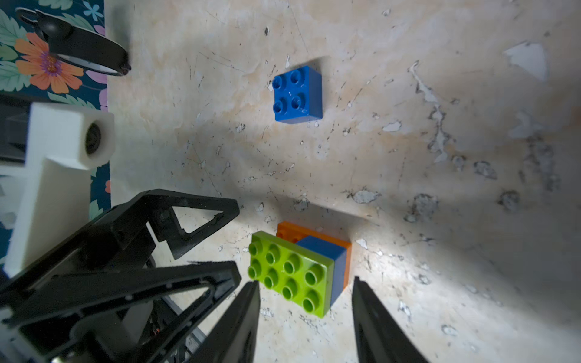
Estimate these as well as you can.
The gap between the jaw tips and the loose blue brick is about 0.112 metres.
